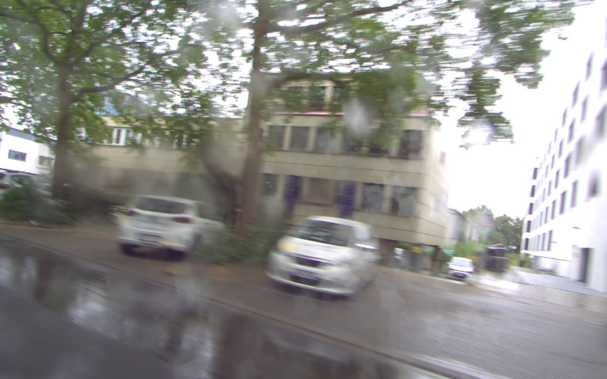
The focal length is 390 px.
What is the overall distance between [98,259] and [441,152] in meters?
19.3

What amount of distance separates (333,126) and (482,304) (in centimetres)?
960

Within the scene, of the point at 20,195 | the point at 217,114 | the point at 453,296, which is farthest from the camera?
the point at 217,114

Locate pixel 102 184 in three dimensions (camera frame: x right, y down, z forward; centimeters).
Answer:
(-763, -15, 1525)

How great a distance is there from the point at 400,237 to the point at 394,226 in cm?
63

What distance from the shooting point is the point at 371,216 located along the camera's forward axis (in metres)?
20.3

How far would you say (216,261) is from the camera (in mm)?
8111

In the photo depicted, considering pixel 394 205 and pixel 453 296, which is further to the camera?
pixel 394 205

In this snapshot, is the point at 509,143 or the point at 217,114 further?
the point at 217,114

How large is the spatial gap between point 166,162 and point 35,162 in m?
59.6

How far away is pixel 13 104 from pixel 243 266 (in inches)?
840

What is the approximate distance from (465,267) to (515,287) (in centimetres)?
1265

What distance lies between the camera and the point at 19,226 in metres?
11.4

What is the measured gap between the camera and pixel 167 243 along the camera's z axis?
8.72 metres

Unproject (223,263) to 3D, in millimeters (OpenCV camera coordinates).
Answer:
(-1662, 1486, 8181)

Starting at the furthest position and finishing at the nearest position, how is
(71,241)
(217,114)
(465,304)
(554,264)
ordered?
(554,264), (217,114), (71,241), (465,304)

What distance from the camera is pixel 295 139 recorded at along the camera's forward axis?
88.5 ft

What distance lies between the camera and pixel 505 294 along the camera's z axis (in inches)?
449

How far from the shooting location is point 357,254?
758 centimetres

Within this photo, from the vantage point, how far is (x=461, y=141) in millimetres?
14406

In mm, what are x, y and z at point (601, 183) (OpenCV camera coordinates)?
(15863, -302, 20173)

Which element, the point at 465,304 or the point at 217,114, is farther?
the point at 217,114

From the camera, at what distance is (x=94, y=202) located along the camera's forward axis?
15.3 m
